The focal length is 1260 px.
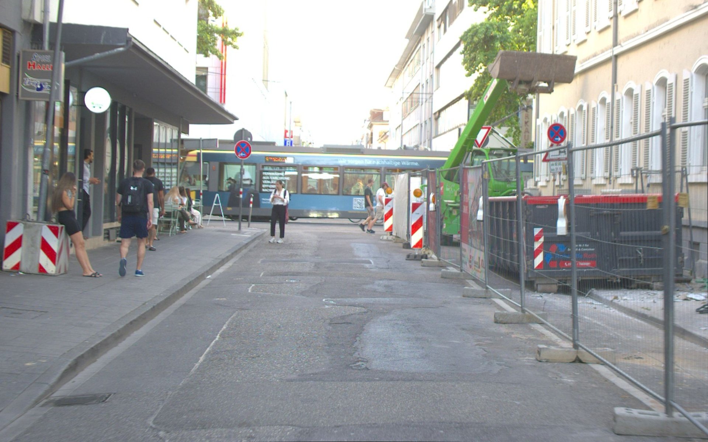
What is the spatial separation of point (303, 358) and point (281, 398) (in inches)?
87.7

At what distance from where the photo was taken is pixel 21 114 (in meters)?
19.2

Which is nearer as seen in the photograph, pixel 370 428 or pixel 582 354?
pixel 370 428

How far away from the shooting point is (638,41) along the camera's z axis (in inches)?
1135

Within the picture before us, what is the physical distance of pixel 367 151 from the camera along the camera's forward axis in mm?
54681

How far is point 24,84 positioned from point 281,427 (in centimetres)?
1230

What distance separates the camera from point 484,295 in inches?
730

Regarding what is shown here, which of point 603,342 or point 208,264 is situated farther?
point 208,264

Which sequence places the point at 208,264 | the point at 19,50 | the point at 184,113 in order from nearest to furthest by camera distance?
the point at 19,50
the point at 208,264
the point at 184,113

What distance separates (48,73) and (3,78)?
1.14 meters

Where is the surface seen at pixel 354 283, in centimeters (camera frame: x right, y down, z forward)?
(4, 106, 2020)

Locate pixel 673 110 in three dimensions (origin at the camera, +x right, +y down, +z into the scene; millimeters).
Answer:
(6792, -2224, 26648)

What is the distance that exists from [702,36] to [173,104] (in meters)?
15.8

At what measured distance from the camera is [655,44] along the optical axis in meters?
27.7

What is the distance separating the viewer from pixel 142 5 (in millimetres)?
28652

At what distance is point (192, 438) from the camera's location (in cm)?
811

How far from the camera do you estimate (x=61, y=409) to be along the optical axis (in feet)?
30.0

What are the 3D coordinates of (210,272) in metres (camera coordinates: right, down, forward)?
(-2.39, 0.94, 21.48)

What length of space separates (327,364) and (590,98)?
82.9 feet

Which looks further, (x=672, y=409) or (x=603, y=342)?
(x=603, y=342)

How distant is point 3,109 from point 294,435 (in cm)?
1201

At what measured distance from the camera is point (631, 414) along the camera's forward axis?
8148 millimetres

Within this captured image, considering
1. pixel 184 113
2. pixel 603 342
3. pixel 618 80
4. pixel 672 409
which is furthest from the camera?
pixel 184 113
